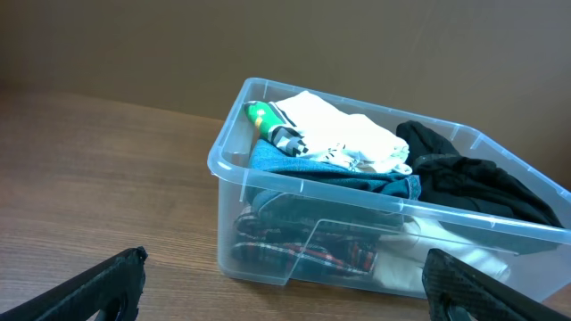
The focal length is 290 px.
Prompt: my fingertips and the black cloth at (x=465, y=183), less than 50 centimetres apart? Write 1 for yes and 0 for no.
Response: 1

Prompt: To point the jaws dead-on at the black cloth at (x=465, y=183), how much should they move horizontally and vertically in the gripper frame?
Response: 20.3 centimetres right / 9.4 centimetres down

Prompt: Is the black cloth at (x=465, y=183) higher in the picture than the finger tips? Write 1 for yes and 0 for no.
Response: 1

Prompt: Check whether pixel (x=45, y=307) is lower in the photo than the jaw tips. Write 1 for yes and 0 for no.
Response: 1

